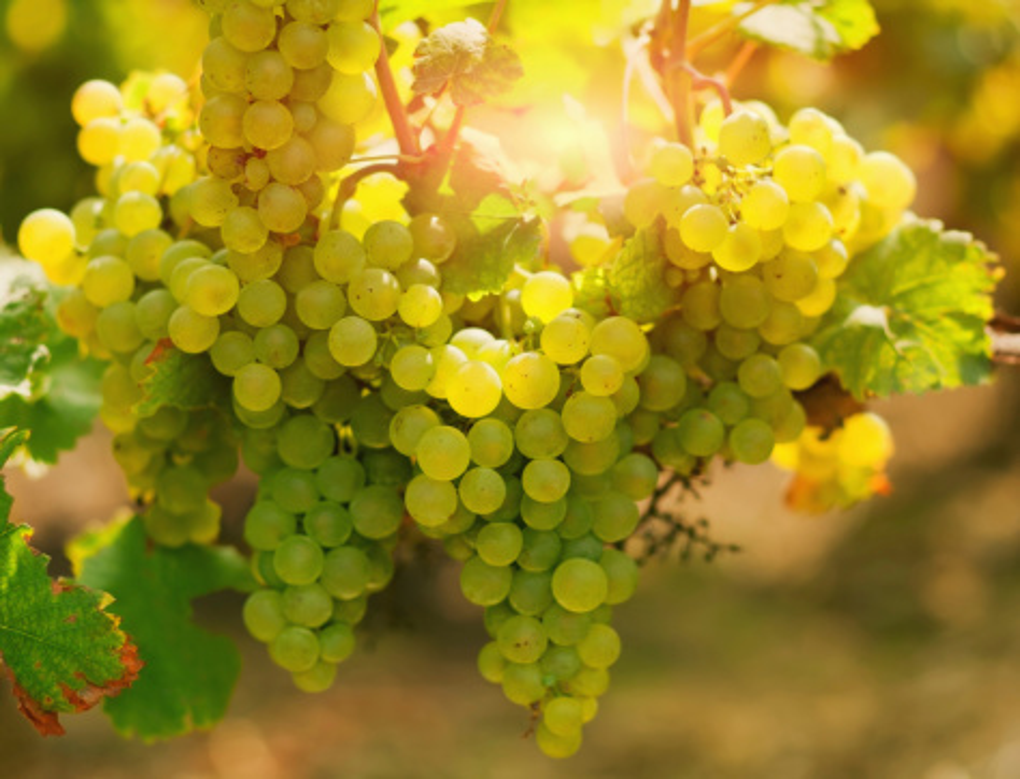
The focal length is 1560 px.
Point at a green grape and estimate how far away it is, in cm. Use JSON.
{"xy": [618, 575], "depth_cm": 40.8}
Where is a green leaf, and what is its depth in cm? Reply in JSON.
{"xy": [166, 627], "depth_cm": 48.6}
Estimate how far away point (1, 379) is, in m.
0.449
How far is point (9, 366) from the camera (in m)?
0.450
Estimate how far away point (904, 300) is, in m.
0.453
